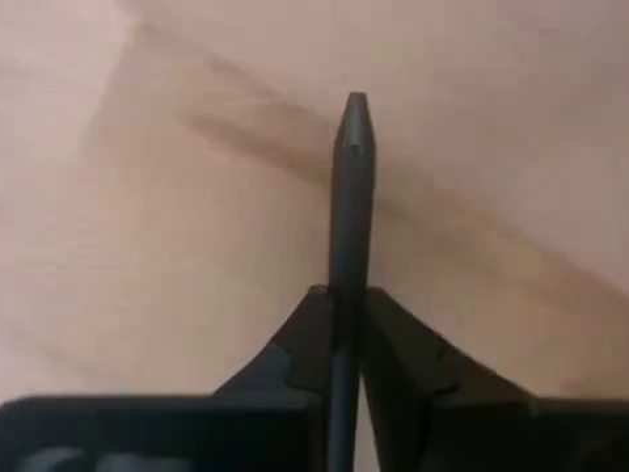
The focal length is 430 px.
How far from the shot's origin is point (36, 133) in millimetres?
114

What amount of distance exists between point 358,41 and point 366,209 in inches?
1.79

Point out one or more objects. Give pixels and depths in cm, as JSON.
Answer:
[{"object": "black pen", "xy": [349, 197], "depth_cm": 9.6}]

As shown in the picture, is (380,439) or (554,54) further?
(554,54)

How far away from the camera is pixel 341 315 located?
0.100 meters

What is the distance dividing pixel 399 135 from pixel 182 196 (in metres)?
0.061

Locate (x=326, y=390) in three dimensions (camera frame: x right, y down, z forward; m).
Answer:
(0.002, 0.022, 0.060)

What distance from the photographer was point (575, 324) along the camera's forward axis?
122 millimetres

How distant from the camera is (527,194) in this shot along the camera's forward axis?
0.116 metres

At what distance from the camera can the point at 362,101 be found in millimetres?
94

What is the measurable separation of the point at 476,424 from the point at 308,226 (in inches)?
3.06

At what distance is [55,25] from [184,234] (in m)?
0.064

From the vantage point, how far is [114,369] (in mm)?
128

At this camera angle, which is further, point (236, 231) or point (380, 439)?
point (236, 231)

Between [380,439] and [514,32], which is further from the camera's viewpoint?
[514,32]

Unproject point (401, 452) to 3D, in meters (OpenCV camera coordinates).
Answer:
(0.014, 0.036, 0.070)

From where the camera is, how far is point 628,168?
0.374ft

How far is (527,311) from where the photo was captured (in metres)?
0.122
